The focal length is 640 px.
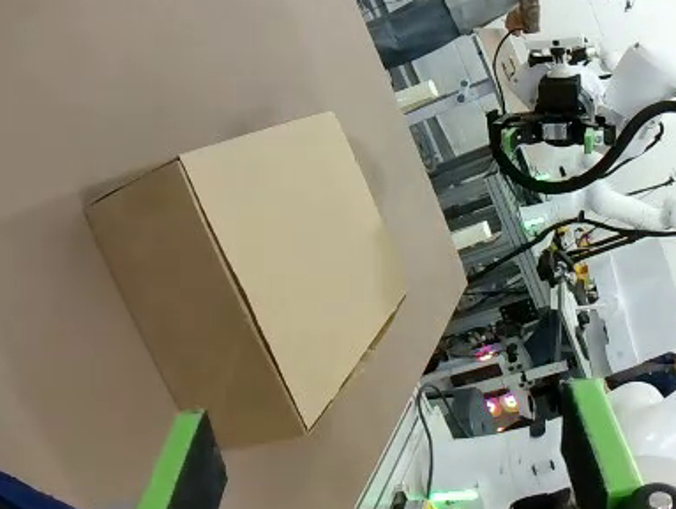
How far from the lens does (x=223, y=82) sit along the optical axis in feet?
1.88

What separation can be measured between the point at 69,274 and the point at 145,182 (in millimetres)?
72

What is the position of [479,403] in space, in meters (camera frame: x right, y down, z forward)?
(0.509, 0.547, 2.249)

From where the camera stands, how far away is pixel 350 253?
1.643 feet

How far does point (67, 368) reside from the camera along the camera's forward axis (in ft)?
1.11

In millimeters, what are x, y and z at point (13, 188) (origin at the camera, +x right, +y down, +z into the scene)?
(-189, -36, 337)

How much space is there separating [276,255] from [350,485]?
0.26 m

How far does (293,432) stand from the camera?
1.249ft

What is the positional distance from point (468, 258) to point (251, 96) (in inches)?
79.31

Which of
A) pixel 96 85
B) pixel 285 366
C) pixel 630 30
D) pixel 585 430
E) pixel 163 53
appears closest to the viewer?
pixel 585 430

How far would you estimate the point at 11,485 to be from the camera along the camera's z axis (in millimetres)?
196

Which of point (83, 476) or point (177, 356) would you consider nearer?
point (83, 476)

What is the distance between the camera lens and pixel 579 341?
248.3cm

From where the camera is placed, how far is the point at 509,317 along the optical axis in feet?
8.44

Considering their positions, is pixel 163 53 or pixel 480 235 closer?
pixel 163 53

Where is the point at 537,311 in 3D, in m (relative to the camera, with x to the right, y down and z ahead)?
(0.808, 0.238, 2.507)

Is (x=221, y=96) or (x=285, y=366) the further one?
(x=221, y=96)

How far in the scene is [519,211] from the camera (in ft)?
7.98

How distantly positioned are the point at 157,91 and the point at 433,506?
68.0 cm

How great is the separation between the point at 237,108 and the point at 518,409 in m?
2.43

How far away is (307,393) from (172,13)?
0.35 meters

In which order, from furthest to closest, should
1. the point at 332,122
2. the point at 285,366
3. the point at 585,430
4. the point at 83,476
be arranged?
the point at 332,122 > the point at 285,366 > the point at 83,476 > the point at 585,430

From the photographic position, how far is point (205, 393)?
1.301 ft
